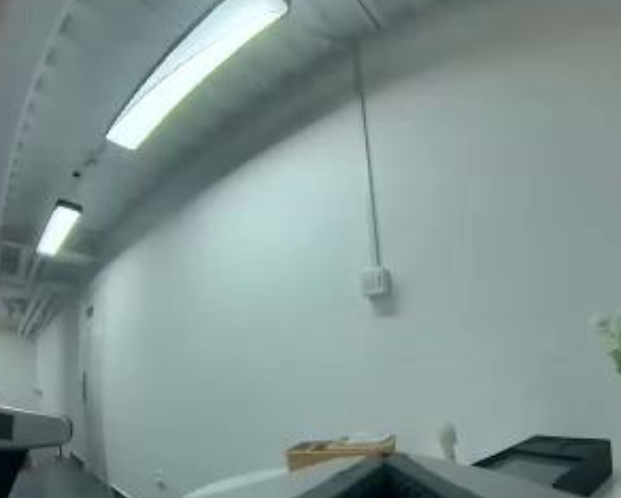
[request] Check: the box at x=547, y=456 nearer than 200 millimetres to camera?
[reply] no
[request] Of the spot at pixel x=494, y=13 and the spot at pixel x=175, y=416, which has the smaller depth?
[reply] The spot at pixel x=494, y=13 is in front.
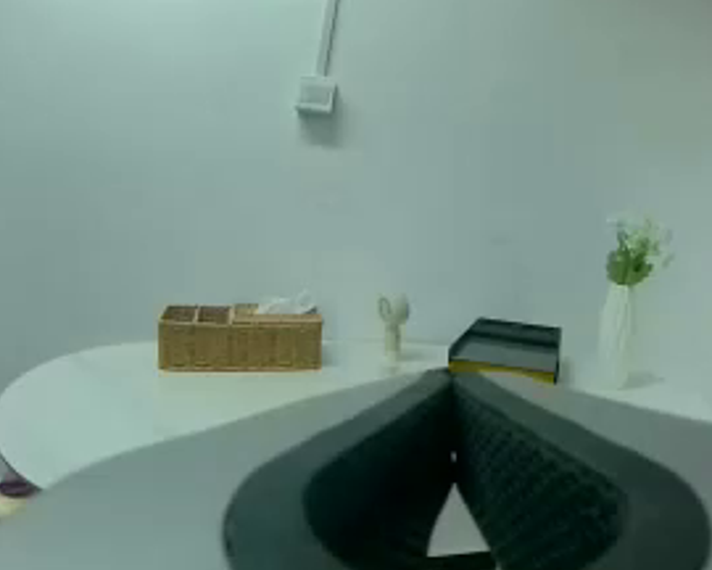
[request] Check: the box at x=504, y=344 nearer than 570 millimetres to camera?
[reply] no
